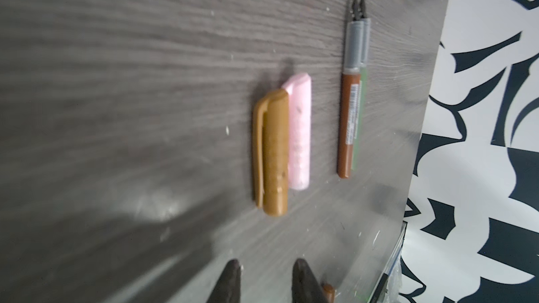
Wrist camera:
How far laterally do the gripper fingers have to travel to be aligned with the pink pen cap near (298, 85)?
Looks like 0.017m right.

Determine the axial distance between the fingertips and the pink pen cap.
That'd be 0.048m.

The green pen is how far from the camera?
0.154m, roughly.

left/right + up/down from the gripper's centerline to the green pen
0.070m right and 0.091m up, then it's aligned.

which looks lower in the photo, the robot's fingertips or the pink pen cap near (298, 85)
The robot's fingertips are lower in the photo.

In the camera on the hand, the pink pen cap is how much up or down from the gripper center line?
Around 0.063m up, I think.

